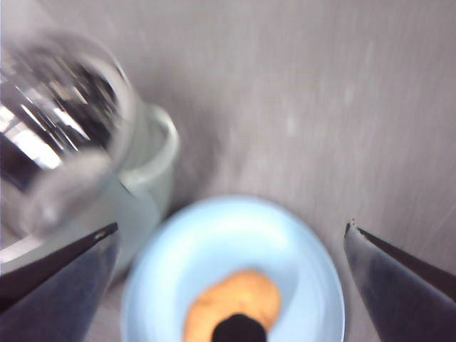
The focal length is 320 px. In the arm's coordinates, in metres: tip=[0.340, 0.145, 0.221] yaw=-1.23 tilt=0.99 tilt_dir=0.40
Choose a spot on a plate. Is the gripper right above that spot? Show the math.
Plate: pixel (235, 236)
Going straight down, the gripper lands at: (248, 309)
Error right in the image ≈ -0.014 m
Error up in the image ≈ 0.083 m
Image right, in the arm's axes = (cos(yaw), sin(yaw)) = (cos(-1.23), sin(-1.23)) = (0.334, -0.942)
Image up, in the arm's axes = (-sin(yaw), cos(yaw)) = (0.942, 0.334)
Move = error right * image right + error up * image up = -0.014 * (0.334, -0.942) + 0.083 * (0.942, 0.334) = (0.074, 0.041) m
Target = tip + move = (0.340, 0.145) + (0.074, 0.041) = (0.414, 0.186) m
Distance to move = sqrt(0.074^2 + 0.041^2) = 0.085 m
Lined up (within 0.02 m)? 0.085 >= 0.02, so no
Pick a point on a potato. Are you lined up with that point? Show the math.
Potato: pixel (239, 300)
Going straight down, the gripper lands at: (248, 309)
Error right in the image ≈ -0.007 m
Error up in the image ≈ 0.007 m
Image right, in the arm's axes = (cos(yaw), sin(yaw)) = (cos(-1.23), sin(-1.23)) = (0.334, -0.942)
Image up, in the arm's axes = (-sin(yaw), cos(yaw)) = (0.942, 0.334)
Move = error right * image right + error up * image up = -0.007 * (0.334, -0.942) + 0.007 * (0.942, 0.334) = (0.004, 0.009) m
Target = tip + move = (0.340, 0.145) + (0.004, 0.009) = (0.344, 0.154) m
Distance to move = sqrt(0.004^2 + 0.009^2) = 0.010 m
Lined up (within 0.02 m)? 0.010 < 0.02, so yes
